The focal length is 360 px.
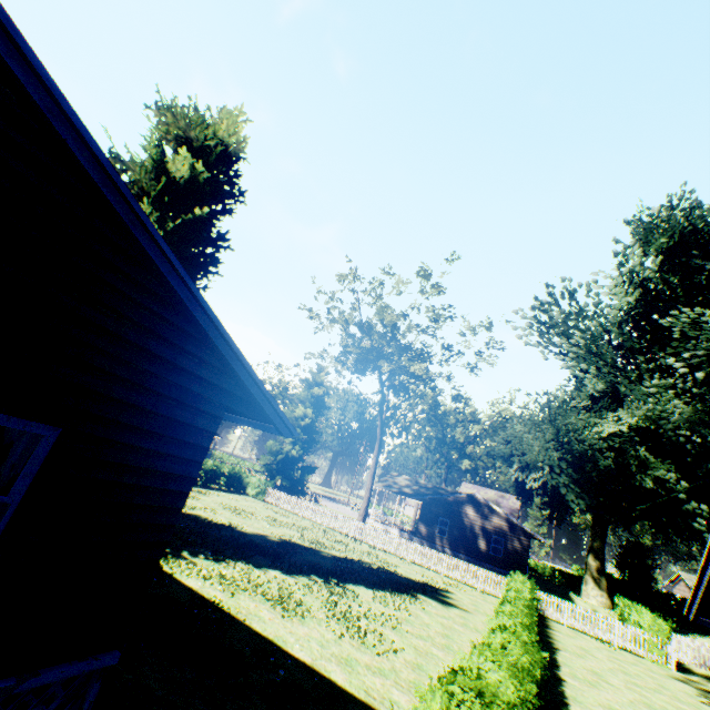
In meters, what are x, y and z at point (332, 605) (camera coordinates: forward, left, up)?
(12.09, 0.77, -8.52)

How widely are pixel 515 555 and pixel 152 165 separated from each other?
3856cm

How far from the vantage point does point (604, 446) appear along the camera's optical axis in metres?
29.1

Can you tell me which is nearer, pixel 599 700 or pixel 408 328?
pixel 599 700

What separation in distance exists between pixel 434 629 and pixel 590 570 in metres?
32.7

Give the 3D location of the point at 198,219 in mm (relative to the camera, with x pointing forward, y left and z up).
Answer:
(16359, 7234, 6263)

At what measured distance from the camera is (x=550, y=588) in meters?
39.5

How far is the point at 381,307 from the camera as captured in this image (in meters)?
30.8

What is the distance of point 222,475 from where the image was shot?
32406 mm

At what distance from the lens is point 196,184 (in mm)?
16812

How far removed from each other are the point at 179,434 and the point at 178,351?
1212mm

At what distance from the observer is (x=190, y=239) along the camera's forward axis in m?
16.8

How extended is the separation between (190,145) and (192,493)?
2194 centimetres

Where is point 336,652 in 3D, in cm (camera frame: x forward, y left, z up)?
(903, 47, -758)

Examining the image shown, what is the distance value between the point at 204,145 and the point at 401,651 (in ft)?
71.6

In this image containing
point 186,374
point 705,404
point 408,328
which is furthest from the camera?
point 408,328

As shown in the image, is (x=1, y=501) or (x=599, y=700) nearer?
(x=1, y=501)

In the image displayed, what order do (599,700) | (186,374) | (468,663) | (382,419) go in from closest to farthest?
1. (186,374)
2. (468,663)
3. (599,700)
4. (382,419)

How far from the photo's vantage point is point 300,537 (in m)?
22.0

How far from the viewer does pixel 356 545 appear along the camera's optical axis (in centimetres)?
2616

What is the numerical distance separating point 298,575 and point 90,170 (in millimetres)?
15148

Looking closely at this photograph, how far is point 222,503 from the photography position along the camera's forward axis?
83.0ft

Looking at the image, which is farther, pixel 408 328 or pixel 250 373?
pixel 408 328
